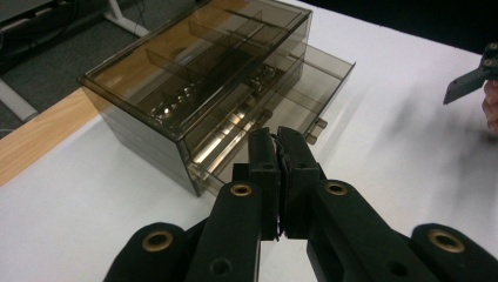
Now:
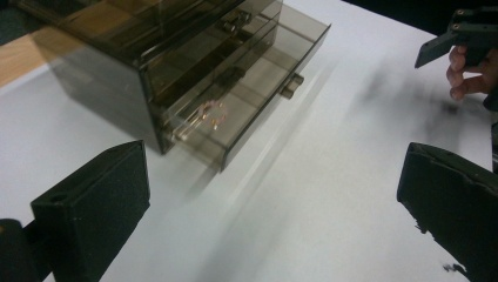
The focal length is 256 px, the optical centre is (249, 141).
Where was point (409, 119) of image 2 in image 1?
[441, 152]
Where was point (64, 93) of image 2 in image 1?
[116, 139]
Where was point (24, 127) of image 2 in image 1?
[86, 172]
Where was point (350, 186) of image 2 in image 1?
hidden
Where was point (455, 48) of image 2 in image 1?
[488, 83]
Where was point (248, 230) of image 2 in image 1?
[275, 271]
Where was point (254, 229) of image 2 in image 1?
[280, 270]
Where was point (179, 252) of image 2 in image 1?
out of view
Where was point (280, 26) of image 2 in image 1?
[305, 64]
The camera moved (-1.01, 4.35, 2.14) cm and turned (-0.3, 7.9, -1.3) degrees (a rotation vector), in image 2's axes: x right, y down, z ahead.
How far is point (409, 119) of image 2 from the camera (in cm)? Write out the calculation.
Match in image 1: (441, 152)
Lens distortion: small
Corrected for the turn = (441, 152) rotated by (0.3, -7.9, 1.3) degrees = (390, 153)
Parallax in y = 153 - 119 = 34 px
Pixels from centre = 153 - 141 = 12 px
Depth = (focal length * move down - pixels from centre * move ahead) / parallax = (256 * 4.35 - 12 * 2.14) / 34 = (1113.6 - 25.68) / 34 = 1087.92 / 34 = 32.0 cm
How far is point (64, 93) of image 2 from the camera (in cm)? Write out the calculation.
Match in image 1: (116, 139)
Lens distortion: small
Corrected for the turn = (116, 139) rotated by (0.3, -7.9, 1.3) degrees = (67, 134)
Parallax in y = 134 - 93 = 41 px
Pixels from centre = 134 - 141 = -7 px
Depth = (focal length * move down - pixels from centre * move ahead) / parallax = (256 * 4.35 - (-7) * 2.14) / 41 = (1113.6 - (-14.98)) / 41 = 1128.58 / 41 = 27.5 cm
